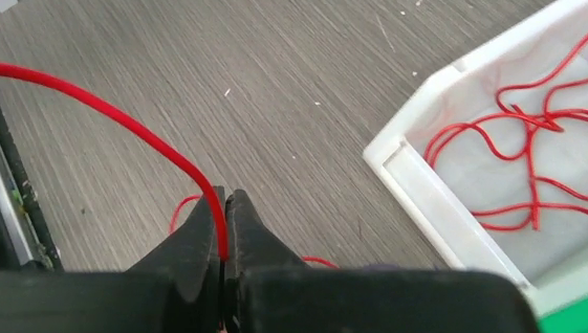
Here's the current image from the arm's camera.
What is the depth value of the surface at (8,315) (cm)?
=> That's 3.0 centimeters.
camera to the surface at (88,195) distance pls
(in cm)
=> It's 32.4 centimeters away.
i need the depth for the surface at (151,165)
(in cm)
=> Maybe 32.9 centimeters.
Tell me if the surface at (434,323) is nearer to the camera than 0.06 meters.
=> yes
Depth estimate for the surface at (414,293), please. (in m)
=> Estimated at 0.035 meters.
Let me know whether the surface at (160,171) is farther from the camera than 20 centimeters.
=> yes
